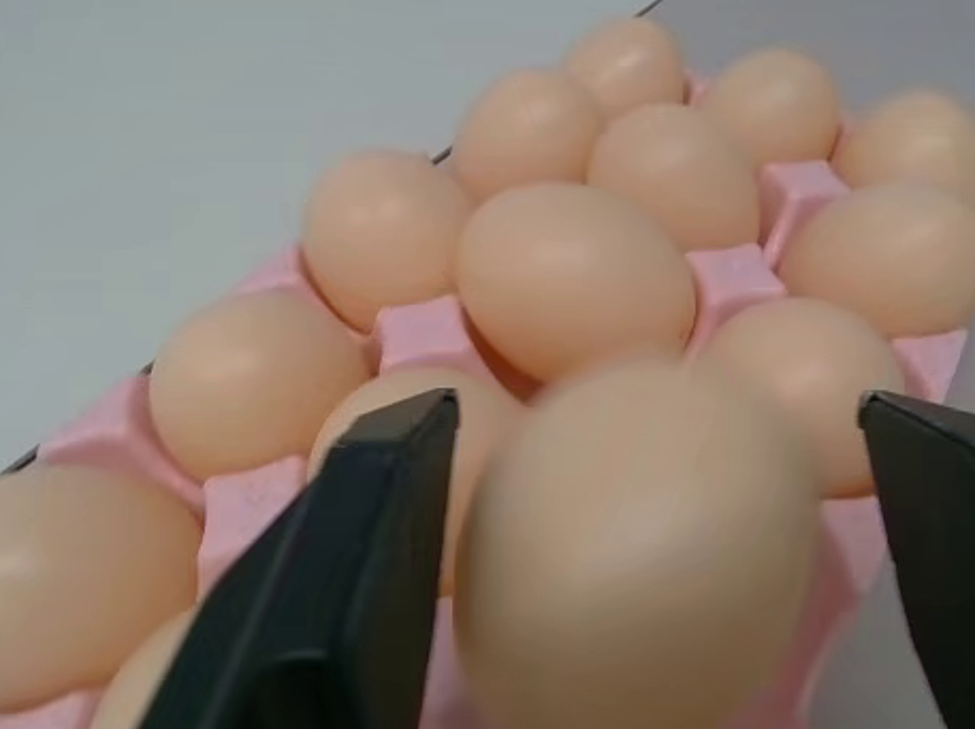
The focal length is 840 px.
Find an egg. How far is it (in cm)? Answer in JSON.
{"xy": [638, 544], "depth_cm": 8.3}
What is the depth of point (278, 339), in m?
0.15
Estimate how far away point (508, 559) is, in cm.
8.9
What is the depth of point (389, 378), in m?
0.14
